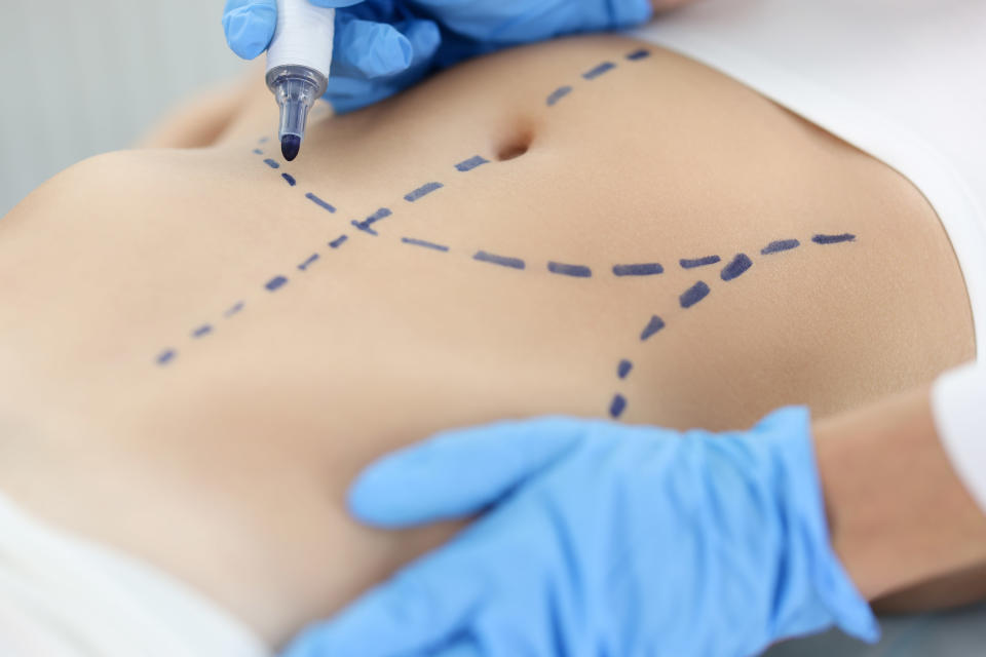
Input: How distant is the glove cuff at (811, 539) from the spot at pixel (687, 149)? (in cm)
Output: 22.2 centimeters.
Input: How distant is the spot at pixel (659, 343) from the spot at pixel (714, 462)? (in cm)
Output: 7.6 centimeters.
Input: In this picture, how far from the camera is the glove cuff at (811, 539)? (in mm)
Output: 488 millimeters.
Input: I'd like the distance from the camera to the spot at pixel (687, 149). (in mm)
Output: 639 millimeters.
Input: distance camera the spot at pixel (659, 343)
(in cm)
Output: 56.6 centimeters.
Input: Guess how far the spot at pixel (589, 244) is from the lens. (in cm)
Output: 59.0 centimeters.
